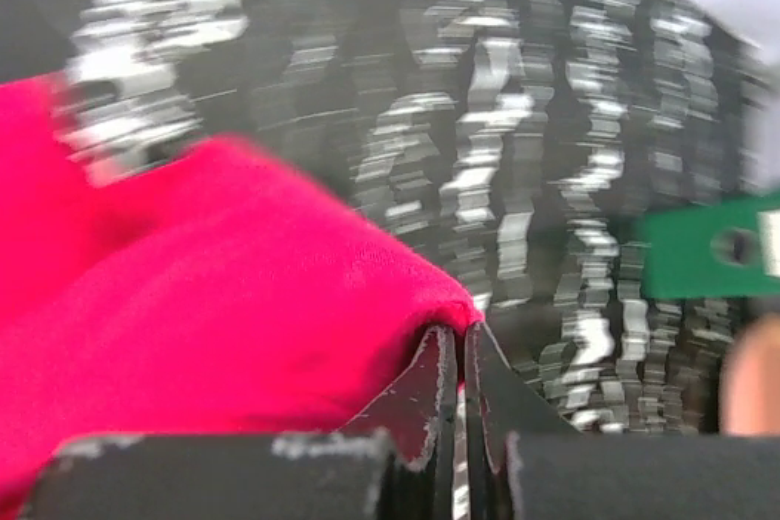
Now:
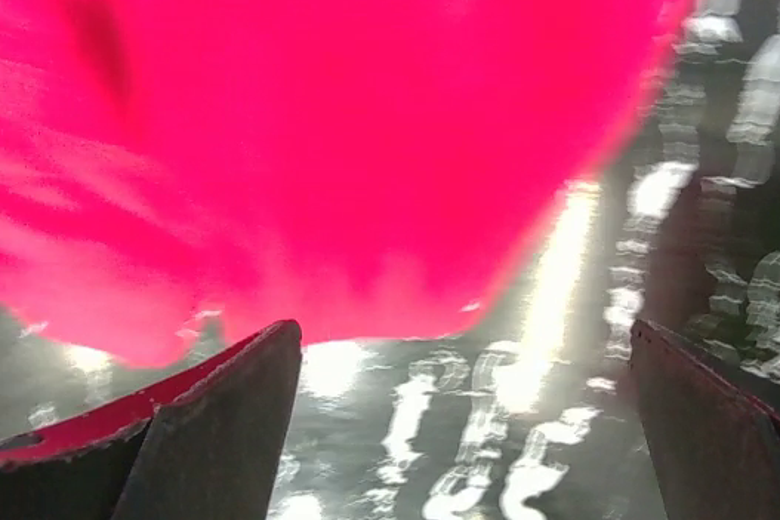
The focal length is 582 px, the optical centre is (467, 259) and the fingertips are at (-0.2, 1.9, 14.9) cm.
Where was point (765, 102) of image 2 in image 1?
[516, 252]
